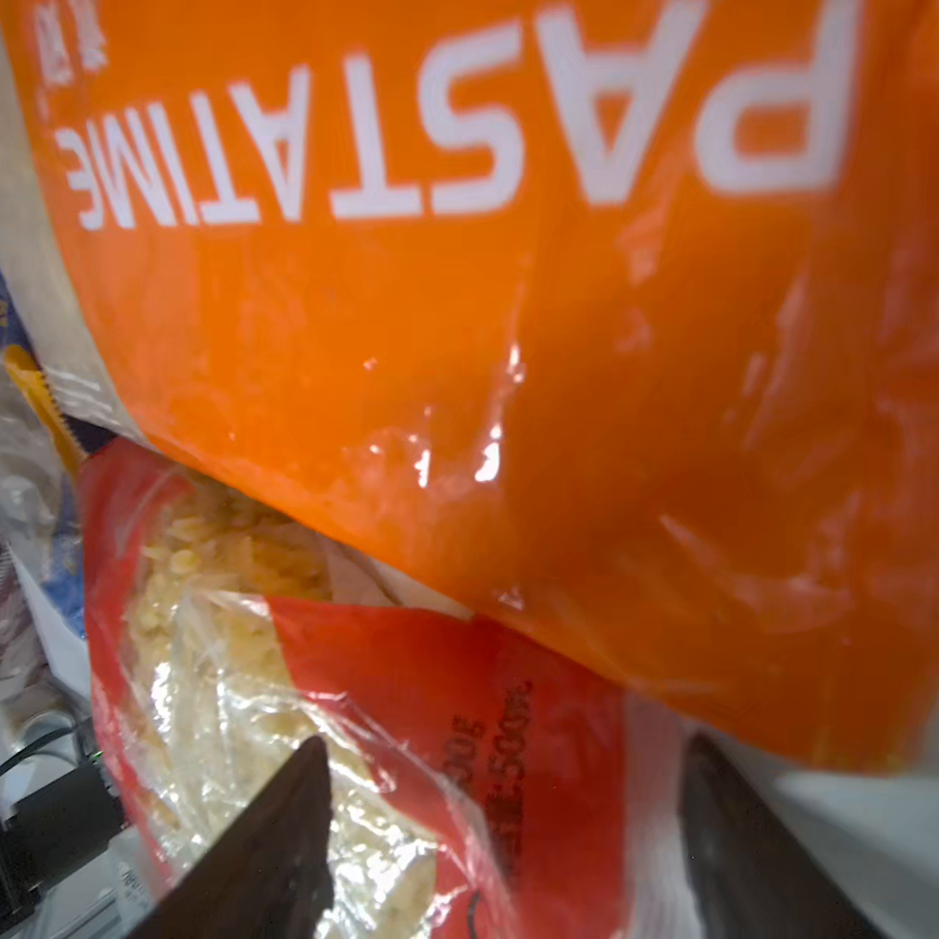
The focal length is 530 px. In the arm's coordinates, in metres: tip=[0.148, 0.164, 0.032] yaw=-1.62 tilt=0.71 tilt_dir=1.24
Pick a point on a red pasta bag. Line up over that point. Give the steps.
Red pasta bag: pixel (504, 816)
Where the gripper would land: (503, 762)
Offset right in the image ~ 0.008 m
Offset up in the image ~ 0.001 m
Image right, in the arm's axes = (cos(yaw), sin(yaw)) = (cos(-1.62), sin(-1.62)) = (-0.049, -0.999)
Image up, in the arm's axes = (-sin(yaw), cos(yaw)) = (0.999, -0.049)
Move = offset right * image right + offset up * image up = 0.008 * (-0.049, -0.999) + 0.001 * (0.999, -0.049) = (0.001, -0.008) m
Goal = tip + move = (0.148, 0.164) + (0.001, -0.008) = (0.149, 0.156) m
Length of the move = sqrt(0.001**2 + (-0.008)**2) = 0.008 m
Lined up already (within 0.02 m)? 0.008 < 0.02, so yes
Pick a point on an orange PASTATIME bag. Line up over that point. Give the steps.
Orange PASTATIME bag: pixel (555, 288)
Where the gripper would land: (503, 762)
Offset right in the image ~ 0.013 m
Offset up in the image ~ 0.076 m
Image right, in the arm's axes = (cos(yaw), sin(yaw)) = (cos(-1.62), sin(-1.62)) = (-0.049, -0.999)
Image up, in the arm's axes = (-sin(yaw), cos(yaw)) = (0.999, -0.049)
Move = offset right * image right + offset up * image up = 0.013 * (-0.049, -0.999) + 0.076 * (0.999, -0.049) = (0.075, -0.017) m
Goal = tip + move = (0.148, 0.164) + (0.075, -0.017) = (0.223, 0.147) m
Length of the move = sqrt(0.075**2 + (-0.017)**2) = 0.077 m
Lined up already (within 0.02 m)? 0.077 >= 0.02, so no
